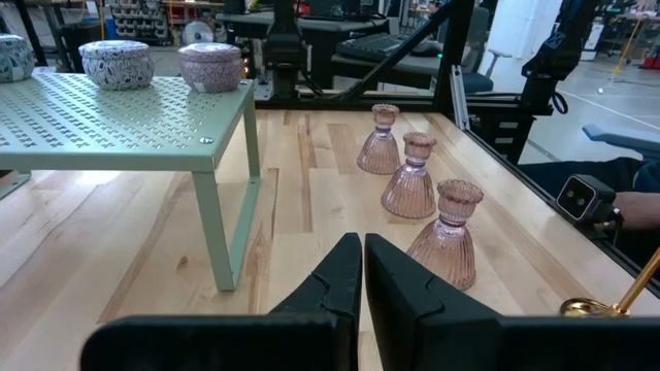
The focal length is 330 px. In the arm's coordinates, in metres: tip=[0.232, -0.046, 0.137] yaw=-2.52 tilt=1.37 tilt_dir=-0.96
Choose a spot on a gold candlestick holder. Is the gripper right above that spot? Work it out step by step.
Gold candlestick holder: pixel (579, 307)
Spot straight below the gripper: below the image
Gap right in the image ≈ 0.207 m
Gap up in the image ≈ 0.104 m
Image right, in the arm's axes = (cos(yaw), sin(yaw)) = (cos(-2.52), sin(-2.52)) = (-0.813, -0.582)
Image up, in the arm's axes = (-sin(yaw), cos(yaw)) = (0.582, -0.813)
Move = gap right * image right + gap up * image up = 0.207 * (-0.813, -0.582) + 0.104 * (0.582, -0.813) = (-0.108, -0.205) m
New position = tip + move = (0.232, -0.046) + (-0.108, -0.205) = (0.124, -0.251) m
Distance to move = sqrt((-0.108)^2 + (-0.205)^2) = 0.232 m
Lined up (within 0.02 m)? 0.232 >= 0.02, so no
